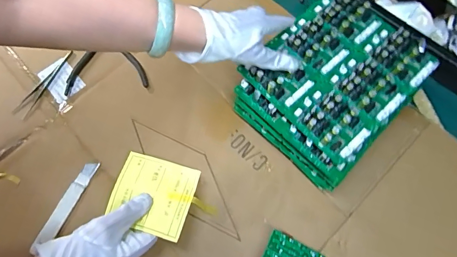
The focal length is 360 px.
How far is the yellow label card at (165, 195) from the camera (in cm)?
47.5
